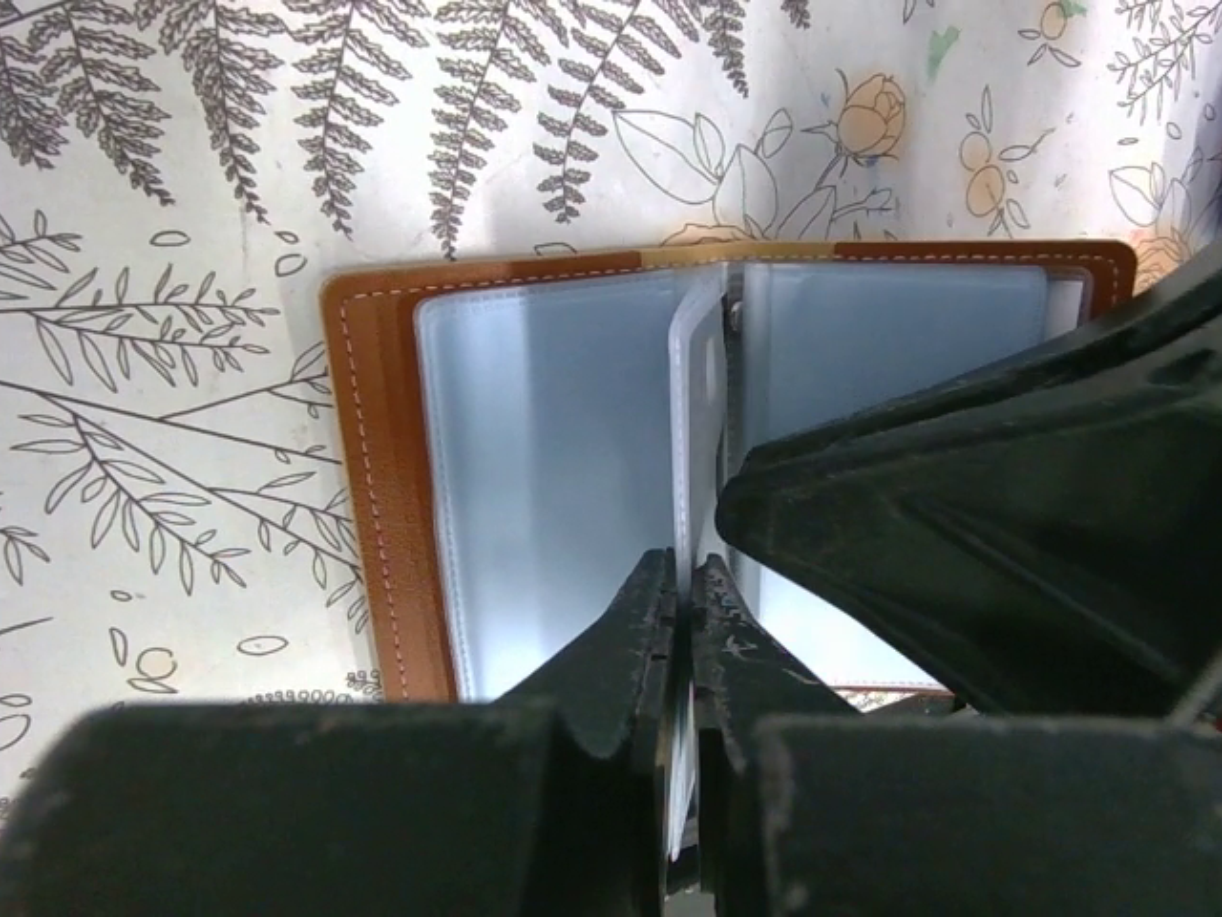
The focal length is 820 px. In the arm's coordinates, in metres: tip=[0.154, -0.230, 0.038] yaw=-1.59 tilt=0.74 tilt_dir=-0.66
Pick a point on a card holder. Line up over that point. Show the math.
Card holder: at (377, 300)
Going straight down, the gripper lands at: (640, 538)
Offset right in the picture ≈ -0.043 m
Offset up in the picture ≈ 0.048 m
Picture right, in the arm's axes = (cos(yaw), sin(yaw)) = (cos(-1.59), sin(-1.59)) = (-0.019, -1.000)
Picture up, in the arm's axes = (-sin(yaw), cos(yaw)) = (1.000, -0.019)
Move = offset right × picture right + offset up × picture up = -0.043 × (-0.019, -1.000) + 0.048 × (1.000, -0.019) = (0.049, 0.042) m
Target = tip + move = (0.154, -0.230) + (0.049, 0.042) = (0.203, -0.188) m
Length of the move = √(0.049² + 0.042²) = 0.065 m
Lined up before moving (within 0.02 m)? 0.065 ≥ 0.02, so no
